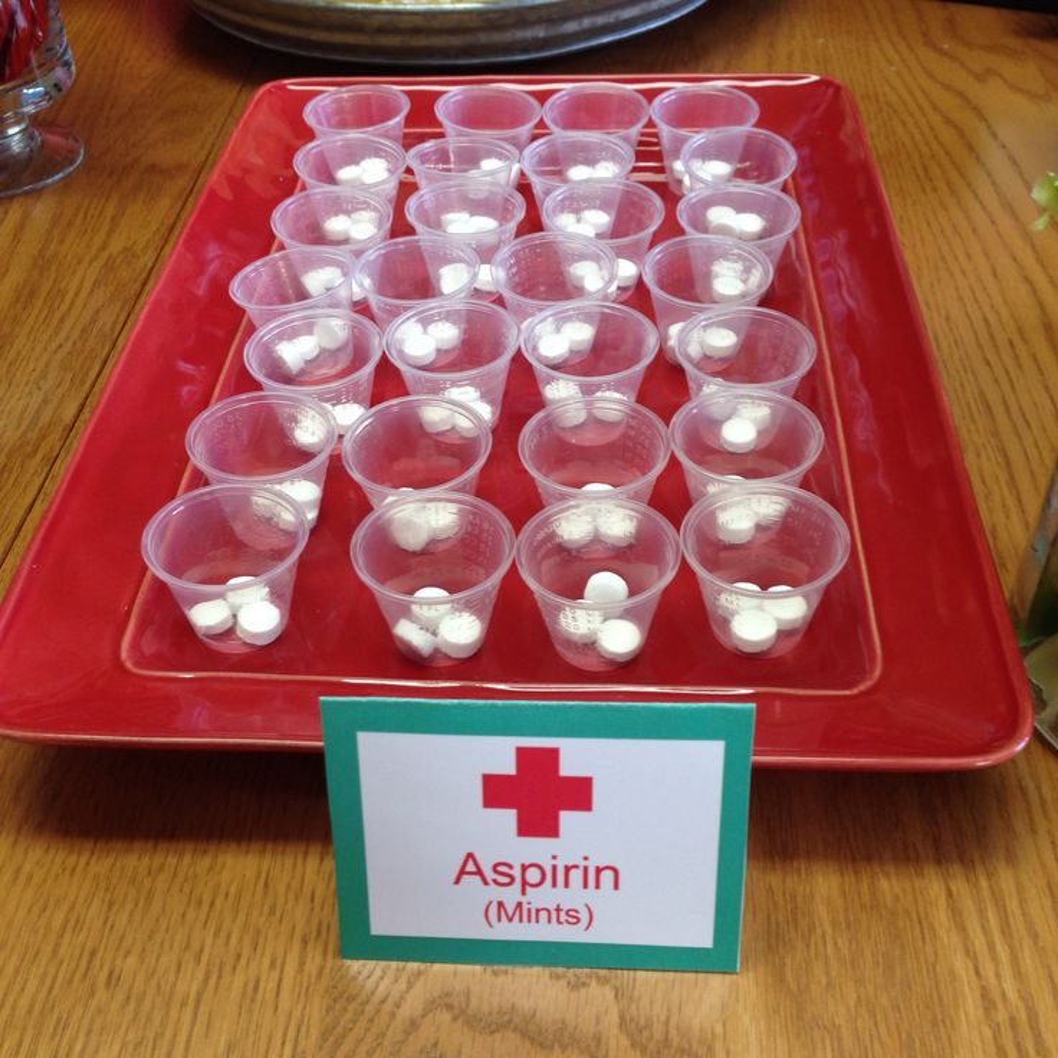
<question>How far does the sign card near 538,828 sit from the clear plastic cup near 598,577, in cm? No need to be exact. Just the number.</question>
<answer>11</answer>
<question>What's the distance from my viewpoint to the clear plastic cup near 598,577, in cm? No need to be exact. Just the number.</question>
<answer>48</answer>
<question>What is the distance between the spot at 802,262 and the spot at 229,565, measured point to point, in cm? No need to be exact. Just the number.</question>
<answer>22</answer>
<question>What's the distance from my viewpoint to the sign card, in cm? No need to be exact. Just the number.</question>
<answer>39</answer>
<question>Where along the depth axis is the spot at 802,262, counting from the camera, in cm? No need to be exact. Just the number.</question>
<answer>60</answer>
<question>Is the spot at 229,565 or the spot at 358,726 the nearer one?</question>
<answer>spot at 358,726</answer>
<question>Give me the depth of the spot at 265,490. Use cm. No need to be exact. Just the number.</question>
<answer>49</answer>
